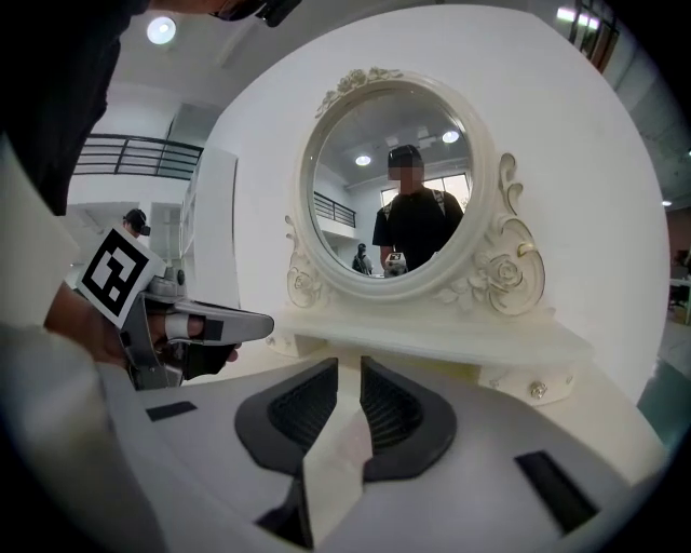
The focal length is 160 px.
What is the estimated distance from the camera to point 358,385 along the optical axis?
10.64 inches

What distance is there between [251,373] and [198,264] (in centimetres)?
82.7

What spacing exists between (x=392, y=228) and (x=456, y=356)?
11.54 inches

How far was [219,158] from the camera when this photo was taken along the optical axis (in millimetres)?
802

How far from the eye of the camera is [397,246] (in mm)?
363

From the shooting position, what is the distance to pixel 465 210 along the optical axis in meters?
0.259

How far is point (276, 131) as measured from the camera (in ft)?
1.901

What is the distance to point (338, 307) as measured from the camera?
0.436 m

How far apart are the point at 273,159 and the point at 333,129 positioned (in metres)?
0.321

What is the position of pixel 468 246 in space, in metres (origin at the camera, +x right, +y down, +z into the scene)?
(0.218, -0.056, 0.252)

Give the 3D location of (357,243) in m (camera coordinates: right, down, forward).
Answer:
(0.030, -0.090, 0.426)

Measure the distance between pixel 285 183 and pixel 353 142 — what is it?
28.8 cm

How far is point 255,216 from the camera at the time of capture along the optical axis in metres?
0.705

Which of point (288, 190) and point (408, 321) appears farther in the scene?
point (288, 190)

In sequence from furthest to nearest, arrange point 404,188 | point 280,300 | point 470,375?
point 280,300 → point 404,188 → point 470,375

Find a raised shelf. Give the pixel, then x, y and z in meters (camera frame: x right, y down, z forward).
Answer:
[433, 339], at (0.145, 0.103, 0.244)

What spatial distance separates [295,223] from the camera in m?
0.488
